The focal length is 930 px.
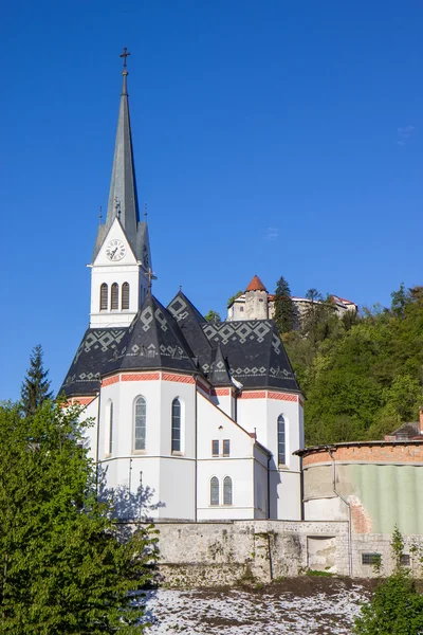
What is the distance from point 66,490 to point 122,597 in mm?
9079

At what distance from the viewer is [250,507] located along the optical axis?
48.2 m

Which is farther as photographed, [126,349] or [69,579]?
[126,349]

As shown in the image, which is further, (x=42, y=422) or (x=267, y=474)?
(x=267, y=474)

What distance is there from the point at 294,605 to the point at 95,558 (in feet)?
38.5

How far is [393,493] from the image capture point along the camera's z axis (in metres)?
42.5

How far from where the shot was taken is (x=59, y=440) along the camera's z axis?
131 feet

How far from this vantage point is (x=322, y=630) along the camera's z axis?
33969mm

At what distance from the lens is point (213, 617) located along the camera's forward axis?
1390 inches

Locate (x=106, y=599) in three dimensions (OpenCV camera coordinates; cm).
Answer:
(-313, 838, 2770)

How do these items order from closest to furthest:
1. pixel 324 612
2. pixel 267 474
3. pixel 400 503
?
pixel 324 612
pixel 400 503
pixel 267 474

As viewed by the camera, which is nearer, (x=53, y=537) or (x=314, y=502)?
(x=53, y=537)

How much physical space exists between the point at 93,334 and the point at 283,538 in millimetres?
24111

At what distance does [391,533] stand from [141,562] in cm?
1371

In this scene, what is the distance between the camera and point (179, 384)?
48.5 m

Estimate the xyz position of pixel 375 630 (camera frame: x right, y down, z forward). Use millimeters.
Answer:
(5272, 10019, 29875)

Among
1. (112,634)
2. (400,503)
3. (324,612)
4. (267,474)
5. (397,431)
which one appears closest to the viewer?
(112,634)

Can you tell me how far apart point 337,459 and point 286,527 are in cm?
441

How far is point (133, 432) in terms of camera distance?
4722 centimetres

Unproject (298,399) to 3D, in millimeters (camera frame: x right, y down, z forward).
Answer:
(5319, 4997, 56812)

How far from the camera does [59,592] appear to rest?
2644cm

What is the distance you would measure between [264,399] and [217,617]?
21497 mm

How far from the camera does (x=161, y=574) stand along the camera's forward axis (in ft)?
132
